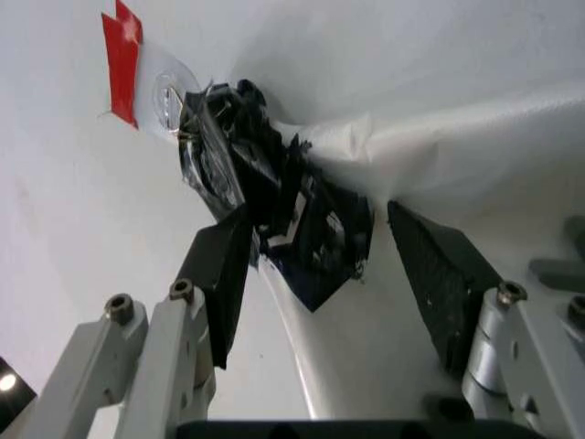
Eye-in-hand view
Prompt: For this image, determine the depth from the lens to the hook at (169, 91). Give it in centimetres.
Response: I'd estimate 19.6 centimetres.

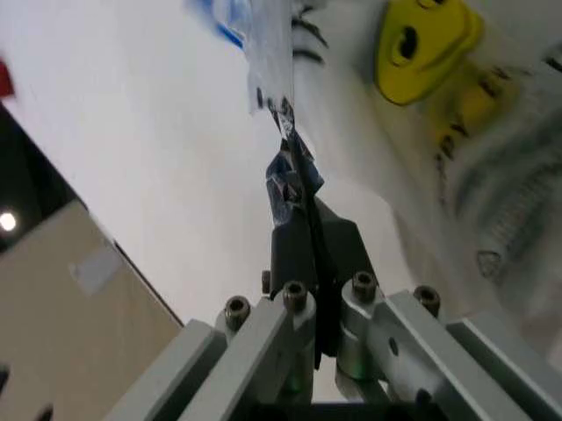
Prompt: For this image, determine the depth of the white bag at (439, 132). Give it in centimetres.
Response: I'd estimate 29.2 centimetres.

